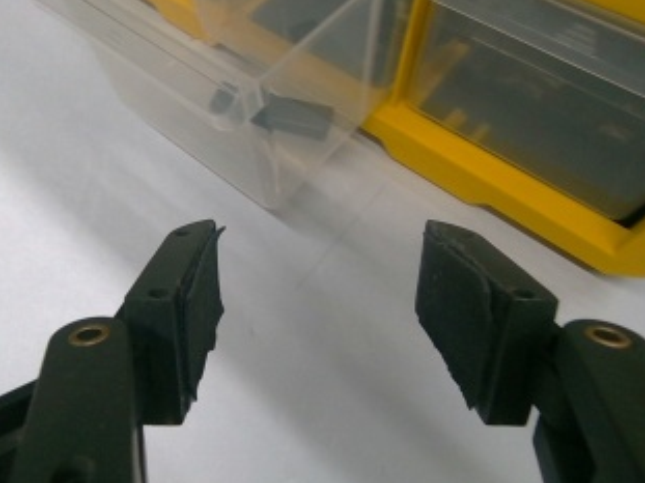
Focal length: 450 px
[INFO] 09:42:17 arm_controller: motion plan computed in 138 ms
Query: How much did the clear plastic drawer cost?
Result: I can't tell the price of the clear plastic drawer from a photo.
Query: Has the spot at [169, 141] got more than 100 mm of space between it and the camera? Reply YES or NO.
Result: YES
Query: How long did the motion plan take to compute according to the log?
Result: The log says the motion plan was computed in 138 ms.
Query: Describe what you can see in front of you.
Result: My two dark gripper fingers are open above a plain white surface. Beyond them is a yellow-framed storage unit with clear plastic drawers, one of which is pulled out and has a small dark object visible in it.
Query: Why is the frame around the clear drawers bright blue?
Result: The frame around the clear drawers is actually yellow, not blue.
Query: What's the distance to the drawer at [260, 90] from the camera position? Answer in mm.
Result: 139
